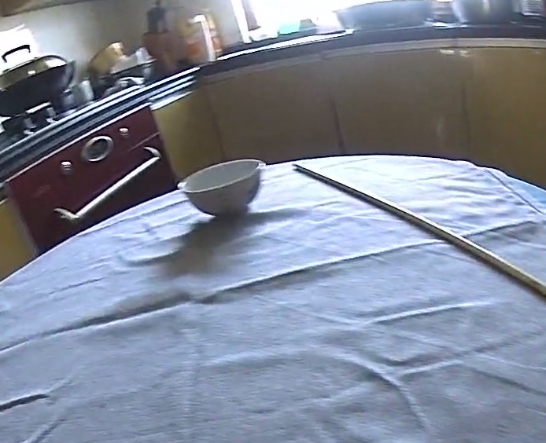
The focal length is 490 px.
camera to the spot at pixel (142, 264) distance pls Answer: 59.6 cm
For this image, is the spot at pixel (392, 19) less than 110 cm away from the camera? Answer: No
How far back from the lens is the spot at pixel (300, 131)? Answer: 164.7 cm
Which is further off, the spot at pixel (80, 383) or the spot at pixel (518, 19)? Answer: The spot at pixel (518, 19)
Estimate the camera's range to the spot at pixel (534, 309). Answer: 34.8 cm
